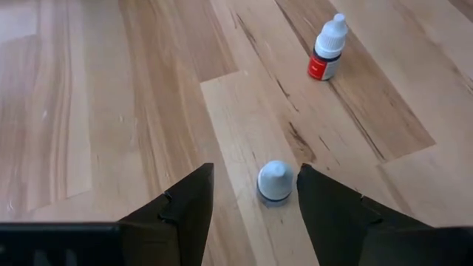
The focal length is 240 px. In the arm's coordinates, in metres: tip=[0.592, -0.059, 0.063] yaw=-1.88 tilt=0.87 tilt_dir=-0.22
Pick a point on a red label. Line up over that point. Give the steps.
Red label: pixel (317, 69)
Where the gripper would land: (261, 187)
Gap right in the image: about 0.042 m
Gap up in the image: about 0.084 m
Image right, in the arm's axes = (cos(yaw), sin(yaw)) = (cos(-1.88), sin(-1.88)) = (-0.304, -0.953)
Image up, in the arm's axes = (-sin(yaw), cos(yaw)) = (0.953, -0.304)
Move = gap right * image right + gap up * image up = 0.042 * (-0.304, -0.953) + 0.084 * (0.953, -0.304) = (0.067, -0.066) m
New position = tip + move = (0.592, -0.059) + (0.067, -0.066) = (0.659, -0.125) m
Length of the move = sqrt(0.067^2 + (-0.066)^2) = 0.094 m
Lined up before the move (within 0.02 m)? 0.094 >= 0.02, so no
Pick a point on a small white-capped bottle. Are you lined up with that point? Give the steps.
Small white-capped bottle: pixel (273, 182)
Where the gripper would land: (261, 187)
Gap right in the image: about 0.006 m
Gap up in the image: about 0.001 m
Image right, in the arm's axes = (cos(yaw), sin(yaw)) = (cos(-1.88), sin(-1.88)) = (-0.304, -0.953)
Image up, in the arm's axes = (-sin(yaw), cos(yaw)) = (0.953, -0.304)
Move = gap right * image right + gap up * image up = 0.006 * (-0.304, -0.953) + 0.001 * (0.953, -0.304) = (-0.001, -0.006) m
New position = tip + move = (0.592, -0.059) + (-0.001, -0.006) = (0.591, -0.065) m
Length of the move = sqrt((-0.001)^2 + (-0.006)^2) = 0.006 m
Lined up (within 0.02 m)? 0.006 < 0.02, so yes
